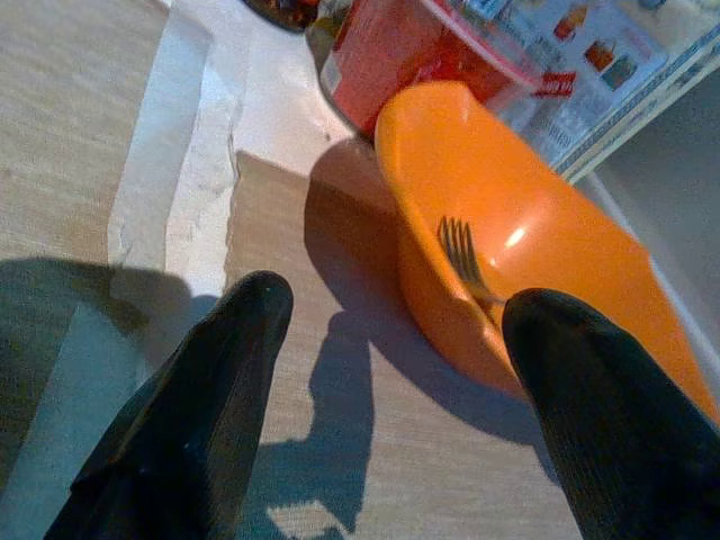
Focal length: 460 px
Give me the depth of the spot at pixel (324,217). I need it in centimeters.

20.0 centimeters

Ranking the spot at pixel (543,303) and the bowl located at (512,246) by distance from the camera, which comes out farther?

The bowl located at (512,246)

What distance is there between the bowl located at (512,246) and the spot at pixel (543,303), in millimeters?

161 millimeters

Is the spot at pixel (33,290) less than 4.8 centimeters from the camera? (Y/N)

N

